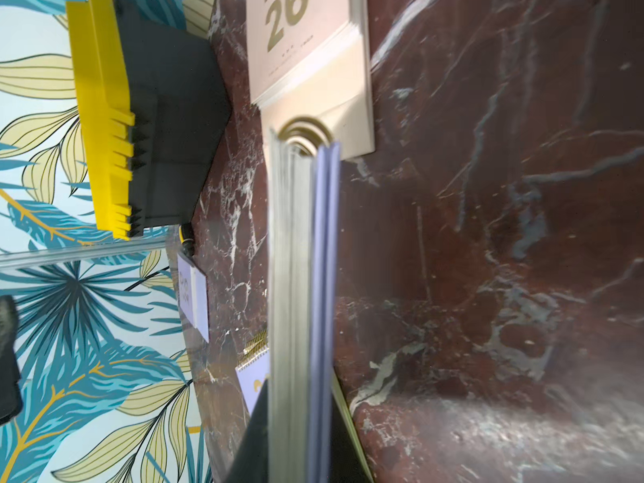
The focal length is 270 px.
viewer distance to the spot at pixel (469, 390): 7.0 inches.
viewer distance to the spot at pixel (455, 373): 7.2 inches.
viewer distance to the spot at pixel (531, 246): 5.8 inches.
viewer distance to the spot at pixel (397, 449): 8.9 inches.
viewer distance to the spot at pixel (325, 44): 8.2 inches.
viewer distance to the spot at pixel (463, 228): 6.6 inches.
